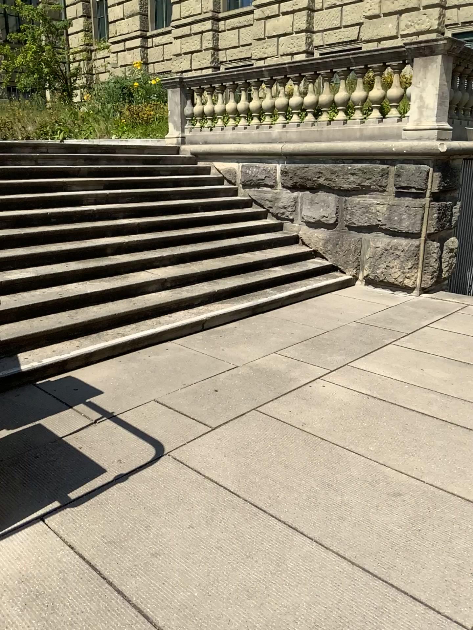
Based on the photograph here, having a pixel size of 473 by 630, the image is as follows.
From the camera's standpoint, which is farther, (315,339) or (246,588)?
(315,339)

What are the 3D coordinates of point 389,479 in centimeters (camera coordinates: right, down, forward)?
(78, 88, 267)

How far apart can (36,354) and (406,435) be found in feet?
9.37

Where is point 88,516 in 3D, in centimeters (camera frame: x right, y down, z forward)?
(-67, 95, 238)

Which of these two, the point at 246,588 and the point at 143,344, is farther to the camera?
the point at 143,344

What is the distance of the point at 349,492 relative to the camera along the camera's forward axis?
2566 millimetres

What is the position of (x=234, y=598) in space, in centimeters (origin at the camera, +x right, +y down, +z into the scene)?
(-1, 108, 194)

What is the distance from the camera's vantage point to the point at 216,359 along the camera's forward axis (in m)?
4.31

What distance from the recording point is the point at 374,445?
300 cm

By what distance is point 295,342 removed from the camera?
4727 mm

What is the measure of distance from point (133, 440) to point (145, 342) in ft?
5.72

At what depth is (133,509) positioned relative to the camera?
7.97 feet

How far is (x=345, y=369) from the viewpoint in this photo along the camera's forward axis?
4105 mm

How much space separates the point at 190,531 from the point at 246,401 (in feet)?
4.43

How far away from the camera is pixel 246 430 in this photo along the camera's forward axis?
10.4 ft

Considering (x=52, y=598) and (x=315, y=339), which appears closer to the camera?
(x=52, y=598)

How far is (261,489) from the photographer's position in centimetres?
259

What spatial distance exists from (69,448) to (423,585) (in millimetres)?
1931

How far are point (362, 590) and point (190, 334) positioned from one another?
10.4 ft

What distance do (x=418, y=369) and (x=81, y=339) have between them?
9.14 feet

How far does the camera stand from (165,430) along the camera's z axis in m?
3.16
